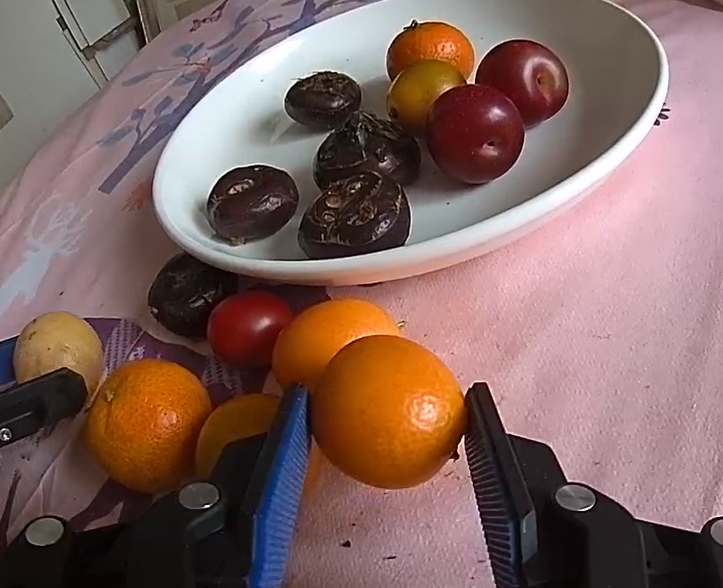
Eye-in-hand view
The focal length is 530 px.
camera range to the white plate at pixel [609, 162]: 5.8 in
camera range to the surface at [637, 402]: 5.3 in
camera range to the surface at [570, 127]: 8.4 in
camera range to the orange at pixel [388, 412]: 4.2 in
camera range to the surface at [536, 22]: 10.6 in
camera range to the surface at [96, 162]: 15.7 in
